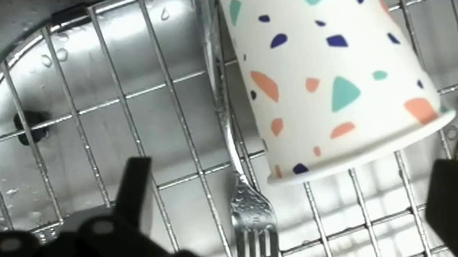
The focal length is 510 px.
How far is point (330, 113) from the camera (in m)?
0.21
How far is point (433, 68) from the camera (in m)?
0.30
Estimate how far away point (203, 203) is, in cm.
30.3
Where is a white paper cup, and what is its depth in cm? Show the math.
Pixel: (345, 100)
Edges: (239, 67), (387, 8)
Apparent span = sqrt((387 - 239)^2 + (67 - 8)^2) = 159 px
Actual span ≈ 6.7 cm
Distance = focal length * actual span / apparent span = 510 * 6.7 / 159 = 21.5 cm
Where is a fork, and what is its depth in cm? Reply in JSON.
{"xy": [255, 229], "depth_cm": 29.3}
